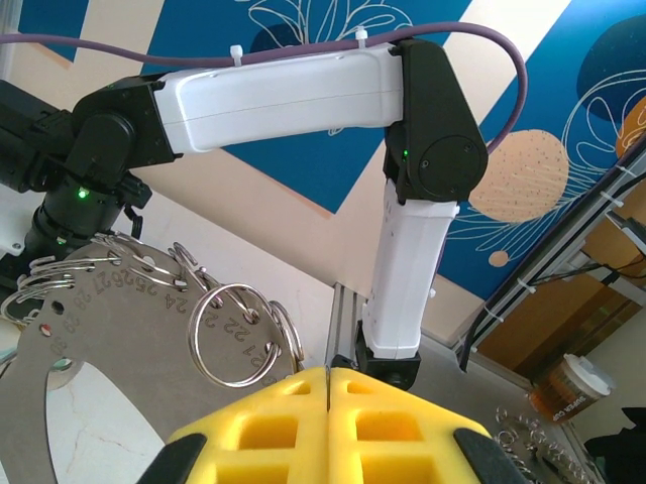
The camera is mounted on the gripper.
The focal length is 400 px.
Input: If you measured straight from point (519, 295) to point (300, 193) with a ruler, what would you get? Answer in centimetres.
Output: 46.3 centimetres
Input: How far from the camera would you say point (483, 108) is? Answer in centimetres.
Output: 65.1 centimetres
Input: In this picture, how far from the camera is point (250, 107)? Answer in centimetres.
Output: 29.4 centimetres
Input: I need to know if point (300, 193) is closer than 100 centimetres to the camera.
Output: yes
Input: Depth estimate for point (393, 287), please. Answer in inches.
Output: 15.6 inches
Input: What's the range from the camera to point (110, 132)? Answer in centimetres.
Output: 27.5 centimetres
